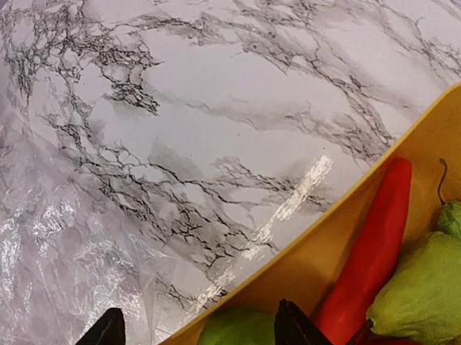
- Would a gripper entering from the left border of the photo reach the pale green pear @ (416,307) sooner than one entering from the right border?
- no
- If a plan requires the red pepper @ (371,262) to be right of the gripper in the camera view, is that requirement met?
- yes
